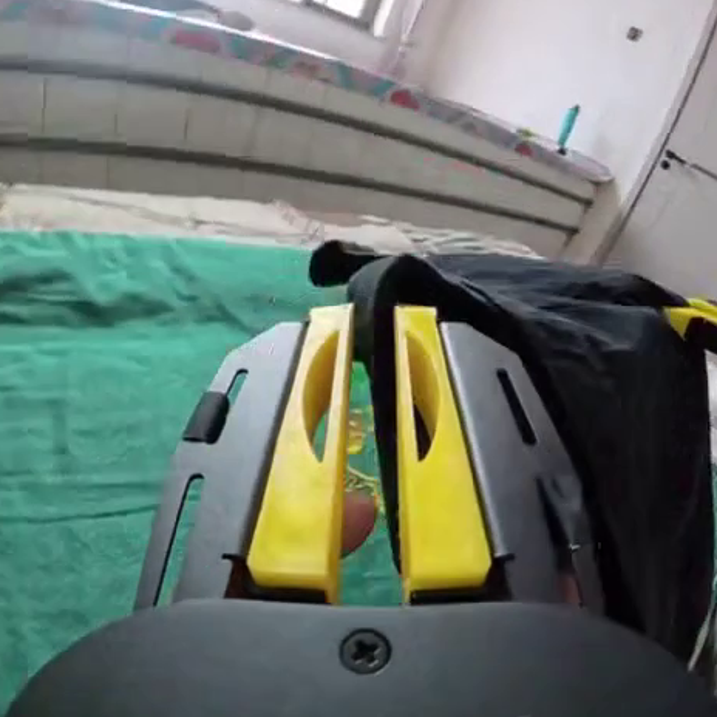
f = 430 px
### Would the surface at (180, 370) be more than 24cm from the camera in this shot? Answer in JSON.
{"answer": true}

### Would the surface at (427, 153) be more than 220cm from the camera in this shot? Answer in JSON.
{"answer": false}

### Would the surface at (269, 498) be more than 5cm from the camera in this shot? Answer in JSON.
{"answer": true}

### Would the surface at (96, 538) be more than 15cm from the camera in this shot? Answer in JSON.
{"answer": true}

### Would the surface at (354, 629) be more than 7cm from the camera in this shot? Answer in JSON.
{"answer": false}

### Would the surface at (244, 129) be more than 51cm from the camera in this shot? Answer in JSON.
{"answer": true}

